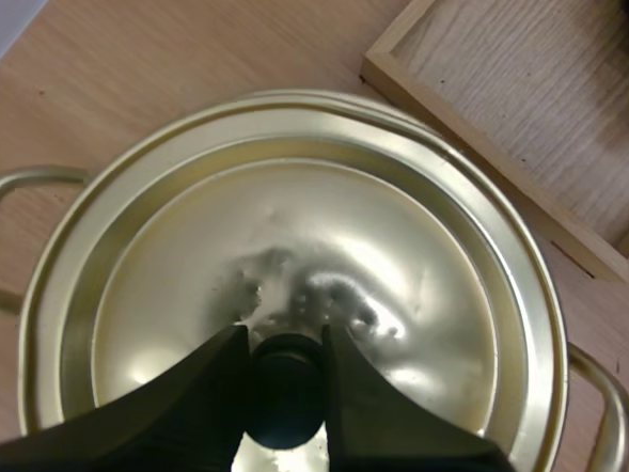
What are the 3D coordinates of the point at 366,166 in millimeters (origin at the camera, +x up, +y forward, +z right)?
(24, 140, 18)

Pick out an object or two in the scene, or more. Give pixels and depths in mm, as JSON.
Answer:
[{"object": "lid", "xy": [409, 249], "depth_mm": 140}, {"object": "small black knob", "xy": [288, 399], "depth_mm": 114}]

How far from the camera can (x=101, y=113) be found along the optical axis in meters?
0.22

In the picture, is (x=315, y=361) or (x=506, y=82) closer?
(x=315, y=361)

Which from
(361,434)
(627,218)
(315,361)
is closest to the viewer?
(361,434)

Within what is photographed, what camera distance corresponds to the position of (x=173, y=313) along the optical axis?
5.64 inches

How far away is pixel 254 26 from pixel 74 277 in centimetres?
15.1

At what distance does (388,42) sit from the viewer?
0.613ft

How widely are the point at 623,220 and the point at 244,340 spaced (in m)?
0.19

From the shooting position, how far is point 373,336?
0.14 metres

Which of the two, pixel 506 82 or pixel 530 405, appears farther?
pixel 506 82

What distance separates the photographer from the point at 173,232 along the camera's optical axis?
0.14m

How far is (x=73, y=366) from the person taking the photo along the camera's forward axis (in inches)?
5.49

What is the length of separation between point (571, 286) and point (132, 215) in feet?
0.68

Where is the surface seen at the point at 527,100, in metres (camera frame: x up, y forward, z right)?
(0.067, 0.200, 0.105)

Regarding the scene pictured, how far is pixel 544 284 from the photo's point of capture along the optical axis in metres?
0.13

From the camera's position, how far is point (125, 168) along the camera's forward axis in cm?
13.7

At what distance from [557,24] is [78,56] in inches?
9.54
